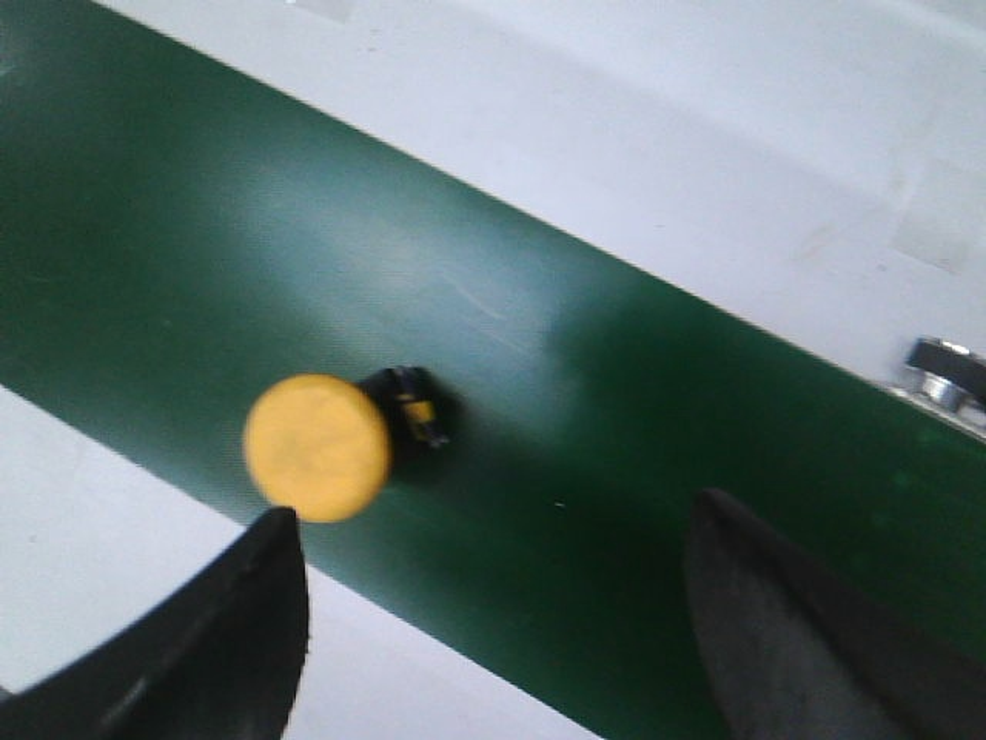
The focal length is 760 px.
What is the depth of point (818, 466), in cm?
24.7
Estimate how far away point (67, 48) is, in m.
0.284
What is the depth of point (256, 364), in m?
0.274
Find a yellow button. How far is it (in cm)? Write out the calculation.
Pixel: (316, 443)
Opposite edges: (251, 409), (382, 481)
Apparent span = √((382 - 251)² + (481 - 409)²) = 149 px
Physical span ≈ 4.1 cm
Distance = focal length · physical span / apparent span = 760 · 4.1 / 149 = 20.9 cm
